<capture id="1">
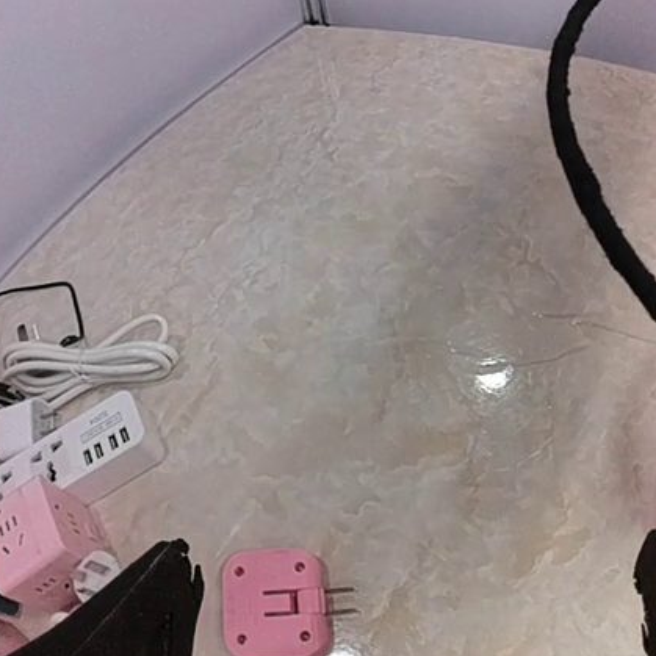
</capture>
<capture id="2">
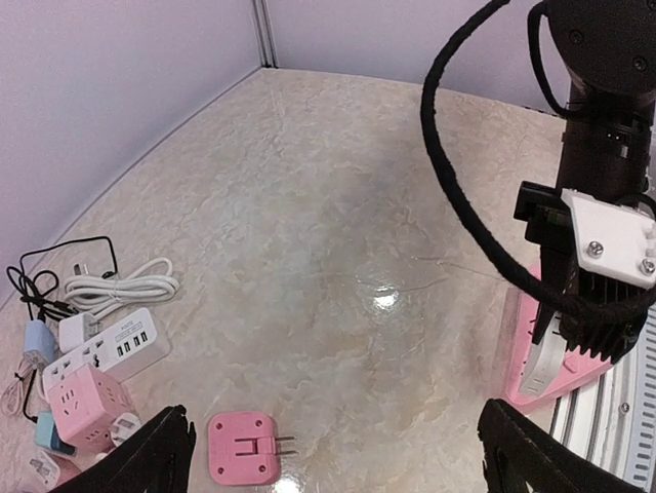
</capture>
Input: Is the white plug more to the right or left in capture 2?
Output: left
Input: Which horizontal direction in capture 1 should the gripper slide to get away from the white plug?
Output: right
